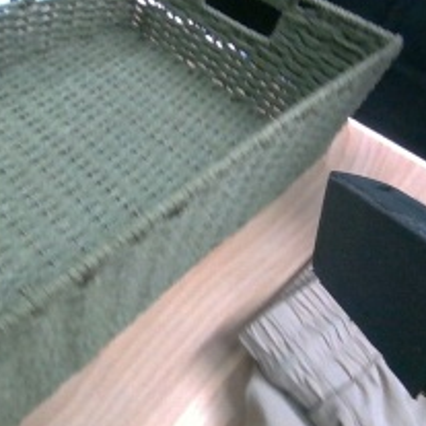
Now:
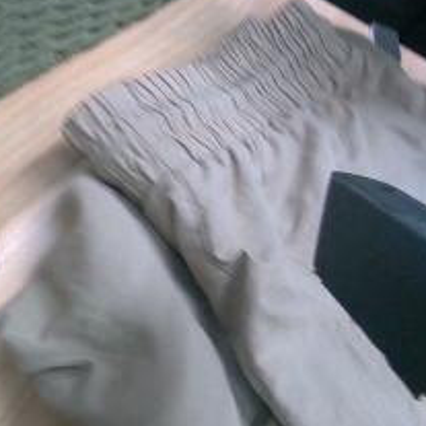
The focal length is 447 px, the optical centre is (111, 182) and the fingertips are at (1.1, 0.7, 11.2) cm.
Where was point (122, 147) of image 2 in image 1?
[294, 365]
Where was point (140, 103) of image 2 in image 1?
[303, 323]
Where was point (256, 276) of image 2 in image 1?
out of view
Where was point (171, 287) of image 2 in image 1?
out of view
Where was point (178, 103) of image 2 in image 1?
[330, 320]
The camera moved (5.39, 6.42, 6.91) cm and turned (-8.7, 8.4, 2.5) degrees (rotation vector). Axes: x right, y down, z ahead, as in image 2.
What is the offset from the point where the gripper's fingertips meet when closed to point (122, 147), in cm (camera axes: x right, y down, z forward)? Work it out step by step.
In image 1: (294, 365)
Lens distortion: small
Corrected for the turn = (294, 365) rotated by (8.7, -8.4, -2.5) degrees = (220, 277)
Shift in y = 277 - 147 = 130 px
Pixels from centre = 277 - 182 = 95 px
Depth = (focal length * move down - pixels from centre * move ahead) / shift = (447 * 6.42 - 95 * 6.91) / 130 = (2869.74 - 656.45) / 130 = 2213.29 / 130 = 17.0 cm
Right of the camera = (x - centre x) * depth / focal length = (122 - 111) * 17.0 / 447 = 0.4 cm
Down from the camera = (y - centre y) * depth / focal length = (147 - 182) * 17.0 / 447 = -1.3 cm
Offset = (right, down, depth) - fingertips = (0.4, -1.3, 17.0) - (1.1, 0.7, 11.2) = (-0.7, -2.0, 5.8) cm
Between the fingers? no
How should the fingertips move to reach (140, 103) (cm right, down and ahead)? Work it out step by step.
In image 1: (303, 323)
Lens distortion: small
Corrected for the turn = (303, 323) rotated by (8.7, -8.4, -2.5) degrees = (229, 240)
Shift in y = 240 - 103 = 137 px
Pixels from centre = 240 - 182 = 58 px
Depth = (focal length * move down - pixels from centre * move ahead) / shift = (447 * 6.42 - 58 * 6.91) / 137 = (2869.74 - 400.78) / 137 = 2468.96 / 137 = 18.0 cm
Right of the camera = (x - centre x) * depth / focal length = (140 - 111) * 18.0 / 447 = 1.2 cm
Down from the camera = (y - centre y) * depth / focal length = (103 - 182) * 18.0 / 447 = -3.2 cm
Offset = (right, down, depth) - fingertips = (1.2, -3.2, 18.0) - (1.1, 0.7, 11.2) = (0.1, -3.9, 6.8) cm
Between the fingers? no
